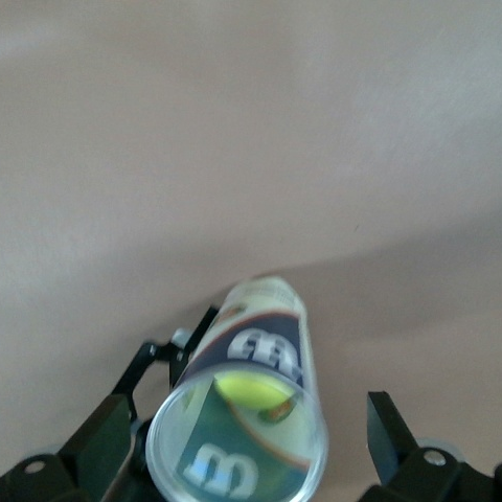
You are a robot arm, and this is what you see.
In this image, the depth of the yellow-green tennis ball at <255, 391> is roughly 18.3 cm.
